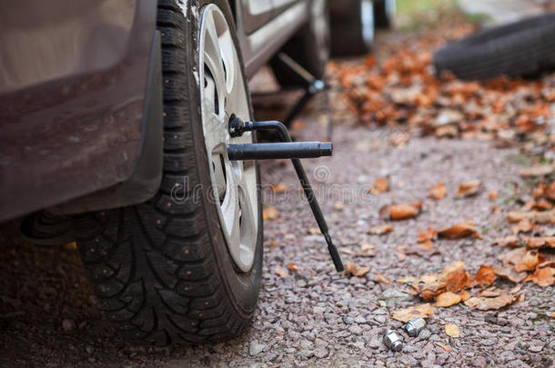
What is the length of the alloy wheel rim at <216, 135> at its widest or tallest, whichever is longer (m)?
0.35
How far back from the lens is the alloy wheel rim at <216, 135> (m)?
1.10
